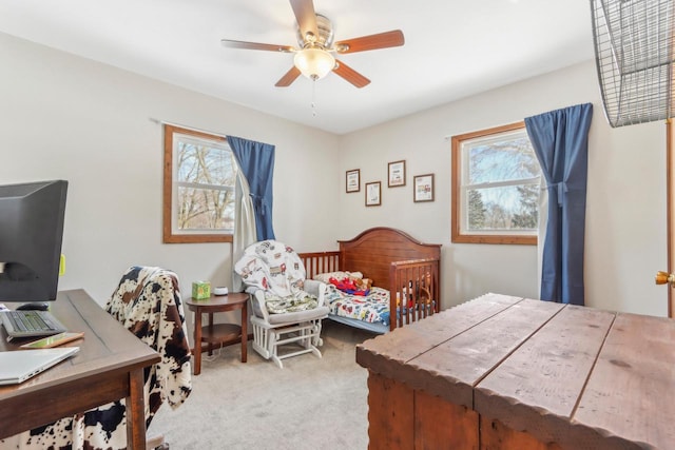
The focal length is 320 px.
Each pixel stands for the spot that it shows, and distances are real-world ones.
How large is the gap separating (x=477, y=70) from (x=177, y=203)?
2878mm

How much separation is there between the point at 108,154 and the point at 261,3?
5.75 feet

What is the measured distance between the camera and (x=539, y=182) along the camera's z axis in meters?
2.68

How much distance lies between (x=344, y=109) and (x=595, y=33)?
271cm

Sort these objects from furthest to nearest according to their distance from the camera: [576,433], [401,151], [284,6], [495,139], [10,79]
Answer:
[401,151]
[495,139]
[10,79]
[284,6]
[576,433]

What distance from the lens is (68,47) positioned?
237 cm

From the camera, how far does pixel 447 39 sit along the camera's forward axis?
219 cm

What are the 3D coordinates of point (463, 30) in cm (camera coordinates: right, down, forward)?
(83, -128, 210)

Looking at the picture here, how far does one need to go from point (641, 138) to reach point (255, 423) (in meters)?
3.18

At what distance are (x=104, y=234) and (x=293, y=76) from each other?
1949mm

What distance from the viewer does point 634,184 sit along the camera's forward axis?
7.43ft

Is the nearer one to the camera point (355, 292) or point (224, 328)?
point (224, 328)

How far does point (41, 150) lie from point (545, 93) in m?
3.94

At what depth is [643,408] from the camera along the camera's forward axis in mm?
617

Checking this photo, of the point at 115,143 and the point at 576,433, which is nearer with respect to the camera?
the point at 576,433

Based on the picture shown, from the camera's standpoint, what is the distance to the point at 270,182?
3496 mm

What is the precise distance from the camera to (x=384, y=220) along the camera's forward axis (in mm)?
3836

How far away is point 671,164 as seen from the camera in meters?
1.99

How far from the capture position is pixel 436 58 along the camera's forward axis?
2438mm

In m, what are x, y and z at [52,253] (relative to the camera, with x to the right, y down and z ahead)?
(-0.87, 0.09, 0.97)

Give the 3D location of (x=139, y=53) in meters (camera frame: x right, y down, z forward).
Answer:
(-1.49, -1.30, 2.41)

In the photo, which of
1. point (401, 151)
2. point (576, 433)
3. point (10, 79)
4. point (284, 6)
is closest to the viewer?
point (576, 433)
